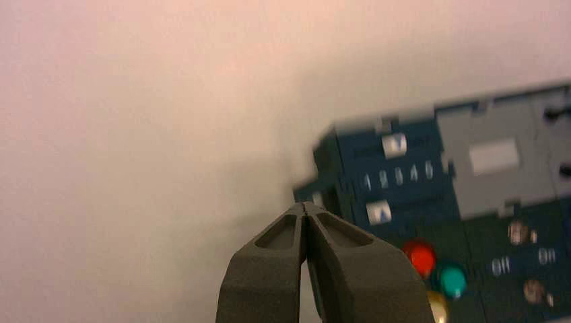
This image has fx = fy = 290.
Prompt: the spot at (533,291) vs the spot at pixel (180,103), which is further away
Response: the spot at pixel (180,103)

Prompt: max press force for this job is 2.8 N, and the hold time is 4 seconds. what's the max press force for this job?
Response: the max press force is 2.8 N.

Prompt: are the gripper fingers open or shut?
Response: shut, tips together

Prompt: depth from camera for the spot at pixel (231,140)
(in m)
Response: 0.35 m

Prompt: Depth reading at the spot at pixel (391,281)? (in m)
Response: 0.07 m

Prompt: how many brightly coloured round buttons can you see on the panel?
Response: there are three of them.

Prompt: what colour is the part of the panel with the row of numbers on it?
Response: it's dark blue.

